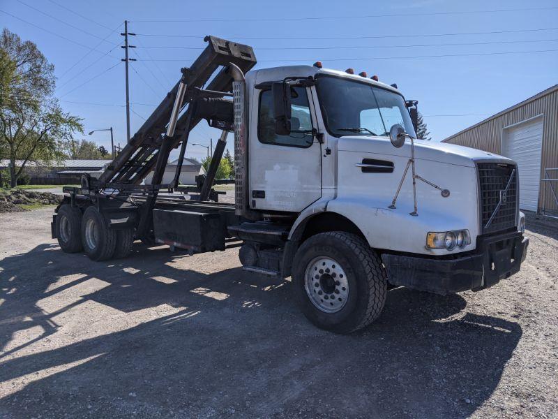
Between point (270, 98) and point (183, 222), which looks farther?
point (183, 222)

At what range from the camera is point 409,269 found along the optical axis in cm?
400

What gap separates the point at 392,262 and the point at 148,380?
2.52 metres

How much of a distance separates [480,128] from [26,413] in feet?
79.0

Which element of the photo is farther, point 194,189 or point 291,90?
point 194,189

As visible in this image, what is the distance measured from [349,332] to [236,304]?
1.83 meters

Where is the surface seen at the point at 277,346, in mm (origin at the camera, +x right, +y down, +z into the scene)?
(-18, 1428, 4277)

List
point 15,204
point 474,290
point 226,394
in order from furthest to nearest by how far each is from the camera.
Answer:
point 15,204 > point 474,290 > point 226,394

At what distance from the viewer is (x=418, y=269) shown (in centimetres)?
394

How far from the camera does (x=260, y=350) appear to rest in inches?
164

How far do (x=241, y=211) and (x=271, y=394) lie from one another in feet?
9.55

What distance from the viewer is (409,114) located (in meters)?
6.12

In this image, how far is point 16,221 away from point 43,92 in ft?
99.9

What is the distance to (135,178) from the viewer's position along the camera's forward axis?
9508 millimetres

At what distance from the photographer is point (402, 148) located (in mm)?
4285

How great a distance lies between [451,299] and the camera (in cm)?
553

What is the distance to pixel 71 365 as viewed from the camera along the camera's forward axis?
153 inches

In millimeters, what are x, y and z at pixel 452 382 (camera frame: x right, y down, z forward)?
(1476, 1470, 3479)

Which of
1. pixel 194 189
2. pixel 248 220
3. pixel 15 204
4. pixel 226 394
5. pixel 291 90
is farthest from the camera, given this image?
pixel 15 204

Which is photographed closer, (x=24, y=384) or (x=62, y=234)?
(x=24, y=384)

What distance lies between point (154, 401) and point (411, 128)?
15.4 feet

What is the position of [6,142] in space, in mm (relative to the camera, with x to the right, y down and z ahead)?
(-25176, -6157, 37750)

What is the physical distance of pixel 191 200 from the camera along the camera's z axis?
9.43m
